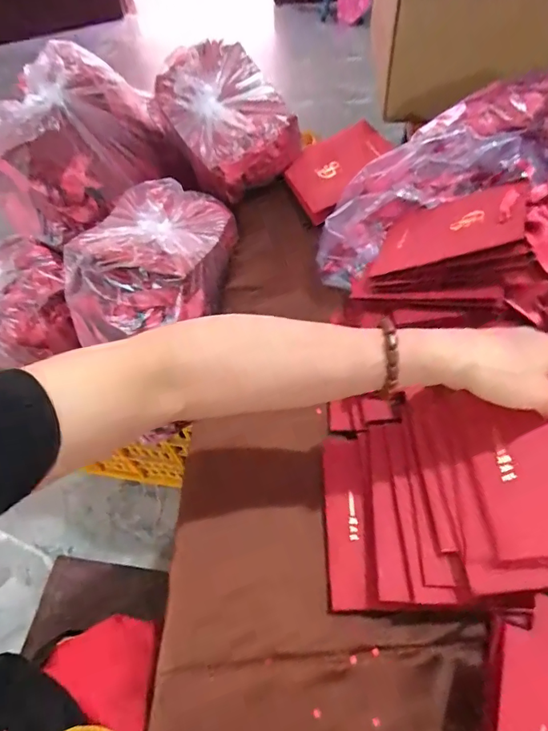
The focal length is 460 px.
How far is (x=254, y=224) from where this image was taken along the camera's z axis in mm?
717

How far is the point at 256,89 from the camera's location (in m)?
0.62

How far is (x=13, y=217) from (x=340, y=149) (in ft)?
1.52

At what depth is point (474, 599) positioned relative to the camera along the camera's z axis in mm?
312

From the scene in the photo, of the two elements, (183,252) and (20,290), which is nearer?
(183,252)

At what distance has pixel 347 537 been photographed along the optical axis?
0.38 m

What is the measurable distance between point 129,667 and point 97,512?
2.022 feet

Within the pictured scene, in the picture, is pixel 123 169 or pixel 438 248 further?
pixel 123 169

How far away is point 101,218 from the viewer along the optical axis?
0.56m

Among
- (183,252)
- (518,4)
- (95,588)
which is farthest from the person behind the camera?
(518,4)

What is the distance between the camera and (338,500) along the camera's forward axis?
0.40 metres

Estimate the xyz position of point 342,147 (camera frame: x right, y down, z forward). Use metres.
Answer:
(0.099, -0.317, 0.665)

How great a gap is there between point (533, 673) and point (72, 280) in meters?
0.51

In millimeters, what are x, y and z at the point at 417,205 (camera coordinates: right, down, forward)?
(168, -187, 533)

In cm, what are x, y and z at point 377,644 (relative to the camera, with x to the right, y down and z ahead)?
(7.9, 21.4, 35.1)

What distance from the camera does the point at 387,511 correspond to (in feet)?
1.19

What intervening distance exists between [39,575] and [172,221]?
2.480 feet

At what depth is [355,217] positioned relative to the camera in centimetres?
53.7

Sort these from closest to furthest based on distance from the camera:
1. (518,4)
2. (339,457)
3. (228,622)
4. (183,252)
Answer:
(228,622)
(339,457)
(183,252)
(518,4)

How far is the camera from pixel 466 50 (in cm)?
76.0

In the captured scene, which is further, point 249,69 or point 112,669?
point 249,69

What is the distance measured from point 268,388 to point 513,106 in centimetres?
45.1

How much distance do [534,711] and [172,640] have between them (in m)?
0.25
